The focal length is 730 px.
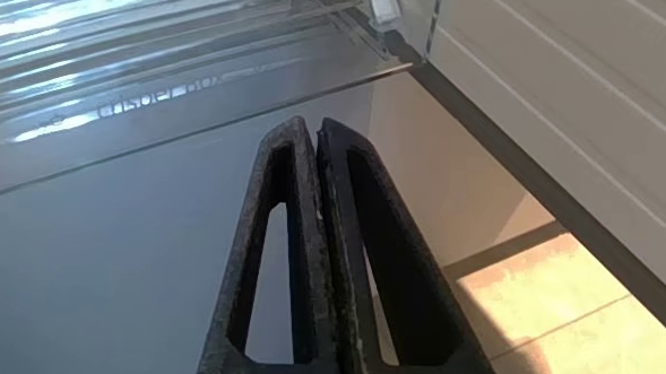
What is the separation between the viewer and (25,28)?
16.41 inches

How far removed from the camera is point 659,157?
1.445 ft

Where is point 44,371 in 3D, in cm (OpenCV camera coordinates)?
(-37.0, 23.6, 89.9)

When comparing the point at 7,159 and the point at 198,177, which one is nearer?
the point at 7,159

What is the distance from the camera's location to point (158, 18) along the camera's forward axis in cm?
46.9

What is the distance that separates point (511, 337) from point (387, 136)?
0.580m

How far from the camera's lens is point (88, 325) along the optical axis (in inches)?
34.90

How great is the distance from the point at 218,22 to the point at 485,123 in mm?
221

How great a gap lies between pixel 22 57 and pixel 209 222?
0.465 m

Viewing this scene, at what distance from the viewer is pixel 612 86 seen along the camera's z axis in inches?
17.85

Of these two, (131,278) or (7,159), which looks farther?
(131,278)

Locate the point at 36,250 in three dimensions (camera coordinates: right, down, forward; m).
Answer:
(-0.322, 0.069, 0.760)

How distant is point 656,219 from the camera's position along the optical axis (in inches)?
17.95

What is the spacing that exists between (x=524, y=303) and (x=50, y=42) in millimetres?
1208

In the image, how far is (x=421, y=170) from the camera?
1147 millimetres

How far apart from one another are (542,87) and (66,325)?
637mm

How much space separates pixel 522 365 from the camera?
1.367 m

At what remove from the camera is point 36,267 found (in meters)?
0.775

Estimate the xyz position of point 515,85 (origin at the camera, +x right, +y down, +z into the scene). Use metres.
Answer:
(0.126, -0.072, 0.529)

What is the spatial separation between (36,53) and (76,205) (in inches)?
13.42
